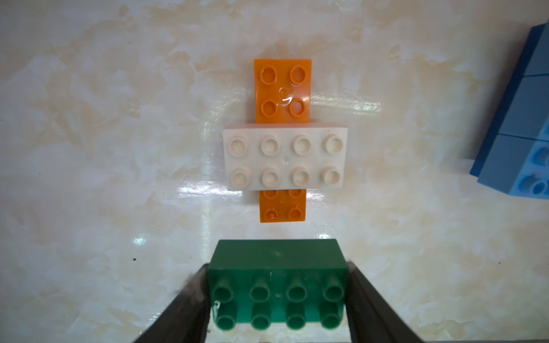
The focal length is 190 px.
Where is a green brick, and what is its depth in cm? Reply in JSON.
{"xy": [275, 280], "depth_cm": 7.6}
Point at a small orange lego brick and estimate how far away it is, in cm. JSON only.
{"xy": [283, 205], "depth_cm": 12.6}
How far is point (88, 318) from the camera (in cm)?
17.1
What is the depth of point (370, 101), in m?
0.133
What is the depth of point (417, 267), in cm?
17.7
